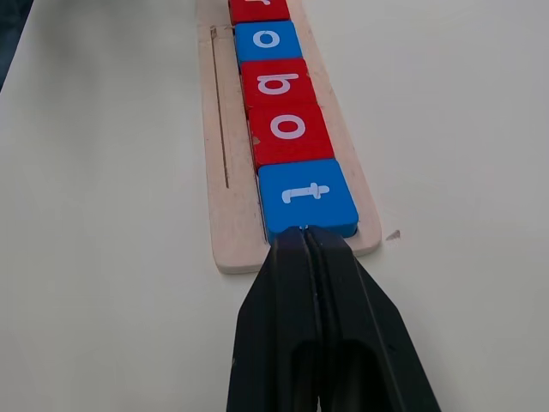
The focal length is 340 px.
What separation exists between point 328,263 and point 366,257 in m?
0.059

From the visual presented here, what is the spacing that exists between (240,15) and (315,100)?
73mm

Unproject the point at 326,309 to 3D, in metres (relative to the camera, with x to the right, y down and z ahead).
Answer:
(0.010, 0.019, 0.062)

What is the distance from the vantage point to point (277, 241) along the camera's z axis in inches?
3.25

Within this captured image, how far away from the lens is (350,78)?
0.176 m

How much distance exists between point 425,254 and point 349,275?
2.88 inches

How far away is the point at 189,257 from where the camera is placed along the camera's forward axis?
125mm

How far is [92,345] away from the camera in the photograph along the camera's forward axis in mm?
110

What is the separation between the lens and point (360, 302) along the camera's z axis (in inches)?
2.51

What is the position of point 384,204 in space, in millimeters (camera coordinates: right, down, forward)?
(46, 0, 136)

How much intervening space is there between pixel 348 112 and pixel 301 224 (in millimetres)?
75

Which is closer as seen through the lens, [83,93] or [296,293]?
[296,293]

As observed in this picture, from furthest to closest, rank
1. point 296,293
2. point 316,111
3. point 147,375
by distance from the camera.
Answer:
1. point 316,111
2. point 147,375
3. point 296,293

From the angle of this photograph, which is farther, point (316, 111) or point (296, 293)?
point (316, 111)

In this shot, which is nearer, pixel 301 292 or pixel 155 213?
pixel 301 292

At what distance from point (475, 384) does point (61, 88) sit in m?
0.216

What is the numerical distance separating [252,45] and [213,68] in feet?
0.074

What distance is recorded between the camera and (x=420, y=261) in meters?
0.127

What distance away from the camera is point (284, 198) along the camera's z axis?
0.395ft

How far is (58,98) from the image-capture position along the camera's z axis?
0.166m

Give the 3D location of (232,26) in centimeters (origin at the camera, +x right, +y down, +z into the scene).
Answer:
(-2.0, -9.8, 18.4)

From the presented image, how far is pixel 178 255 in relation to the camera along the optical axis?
12.5 cm

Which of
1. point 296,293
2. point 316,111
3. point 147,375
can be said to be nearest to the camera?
point 296,293
